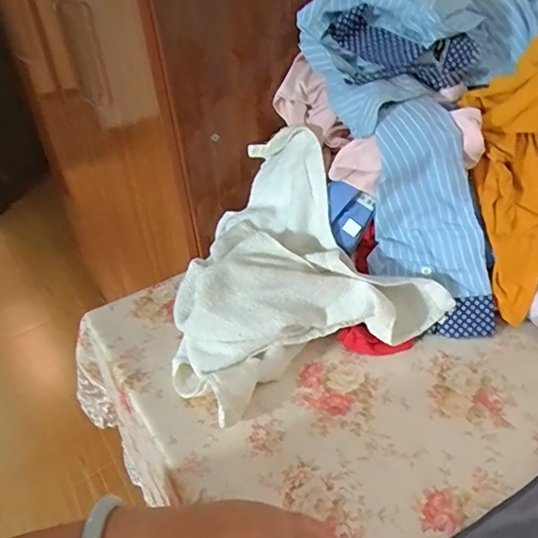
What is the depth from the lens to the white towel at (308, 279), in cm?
60.2
